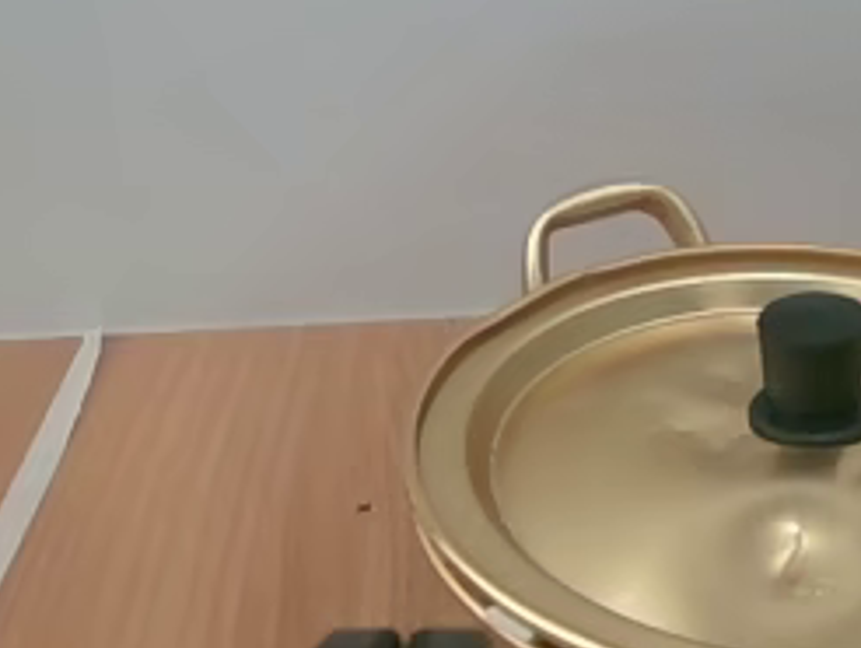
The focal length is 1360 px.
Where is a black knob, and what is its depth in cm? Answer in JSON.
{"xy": [817, 362], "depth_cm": 27.2}
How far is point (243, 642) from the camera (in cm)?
35.0
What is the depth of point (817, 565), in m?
0.253
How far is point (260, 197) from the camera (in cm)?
47.7
